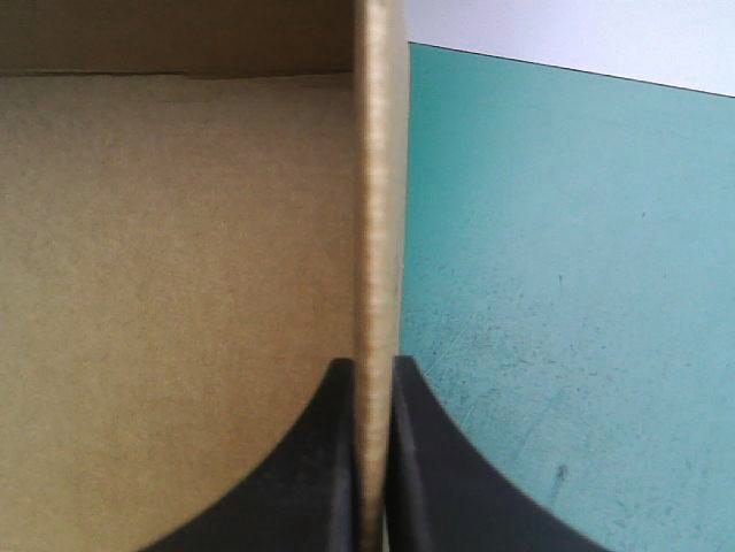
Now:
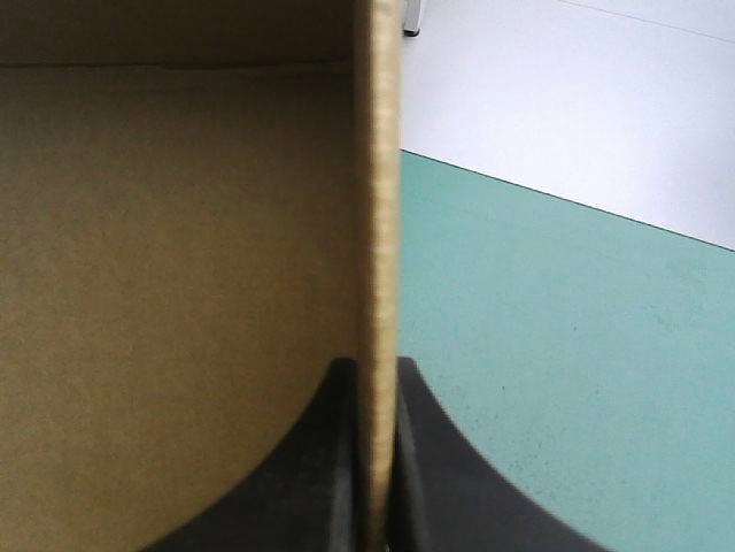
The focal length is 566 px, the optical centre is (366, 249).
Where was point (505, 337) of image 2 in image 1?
[563, 227]
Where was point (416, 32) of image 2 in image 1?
out of view
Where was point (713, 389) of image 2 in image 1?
out of view
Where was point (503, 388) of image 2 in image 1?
[558, 277]
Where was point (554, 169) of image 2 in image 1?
[630, 48]
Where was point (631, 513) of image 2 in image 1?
[694, 395]
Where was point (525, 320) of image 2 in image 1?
[586, 209]
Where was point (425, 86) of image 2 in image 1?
out of view
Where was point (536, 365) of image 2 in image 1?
[596, 253]
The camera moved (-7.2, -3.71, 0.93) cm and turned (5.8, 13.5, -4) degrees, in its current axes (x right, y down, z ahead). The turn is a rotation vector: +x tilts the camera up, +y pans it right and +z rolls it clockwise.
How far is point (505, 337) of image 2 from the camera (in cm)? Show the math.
Same point in image 1: (563, 227)
Lens distortion: small
Without the rotation = (563, 227) rotated by (-5.8, -13.5, 4) degrees = (422, 293)
Parallax in x = 422 − 505 = -83 px
Pixels from centre = 422 − 366 = 56 px
Depth = (focal length × move right − pixels from centre × move ahead) / parallax = (566 × (-7.2) − 56 × 0.93) / (-83) = (-4075.2 − 52.08) / (-83) = -4127.28 / (-83) = 49.7 cm
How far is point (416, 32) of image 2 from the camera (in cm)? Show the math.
Same point in image 1: out of view, so can't triangulate
Estimated depth ≈ 72.5 cm
